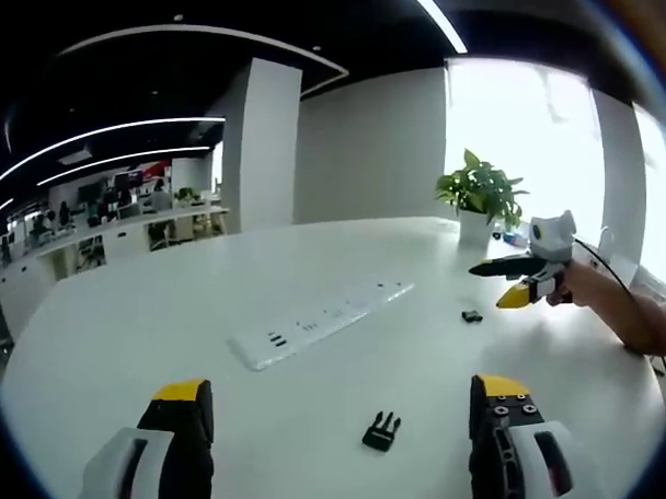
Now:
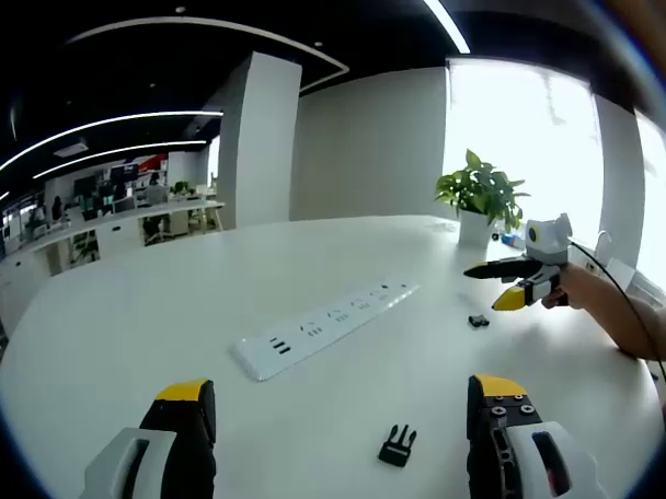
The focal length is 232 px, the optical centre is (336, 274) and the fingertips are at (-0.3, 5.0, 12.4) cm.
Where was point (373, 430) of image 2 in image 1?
[359, 417]
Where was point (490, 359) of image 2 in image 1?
[490, 357]
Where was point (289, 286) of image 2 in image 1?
[288, 285]
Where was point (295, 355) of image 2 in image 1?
[291, 347]
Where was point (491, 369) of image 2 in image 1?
[491, 367]
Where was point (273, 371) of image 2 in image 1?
[270, 361]
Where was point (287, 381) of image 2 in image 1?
[283, 372]
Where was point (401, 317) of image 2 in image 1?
[397, 313]
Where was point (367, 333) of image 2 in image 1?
[363, 327]
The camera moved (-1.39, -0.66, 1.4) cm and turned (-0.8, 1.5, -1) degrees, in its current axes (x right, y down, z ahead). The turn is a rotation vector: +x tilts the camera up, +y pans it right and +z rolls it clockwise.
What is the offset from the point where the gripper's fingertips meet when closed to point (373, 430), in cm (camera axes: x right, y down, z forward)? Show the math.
Same point in image 1: (359, 417)
Lens distortion: too large to triangulate
Depth ≈ 13.6 cm
Right of the camera ≈ 2.6 cm
Down from the camera ≈ 11.1 cm
Offset = (right, down, depth) - fingertips = (2.6, 11.1, 13.6) - (-0.3, 5.0, 12.4) = (2.9, 6.1, 1.2) cm
Between the fingers? no
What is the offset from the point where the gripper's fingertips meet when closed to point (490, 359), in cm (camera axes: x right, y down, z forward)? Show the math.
Same point in image 1: (490, 357)
Lens distortion: too large to triangulate
Depth ≈ 20.3 cm
Right of the camera ≈ 17.0 cm
Down from the camera ≈ 9.4 cm
Offset = (right, down, depth) - fingertips = (17.0, 9.4, 20.3) - (-0.3, 5.0, 12.4) = (17.3, 4.4, 7.9) cm
Between the fingers? no
